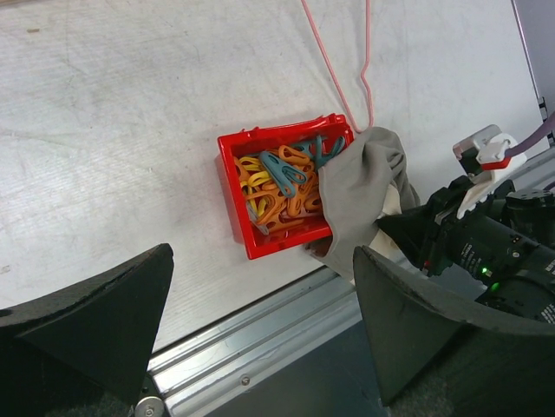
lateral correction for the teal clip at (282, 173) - Right 0.9 cm
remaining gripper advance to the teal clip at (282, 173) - 17.4 cm
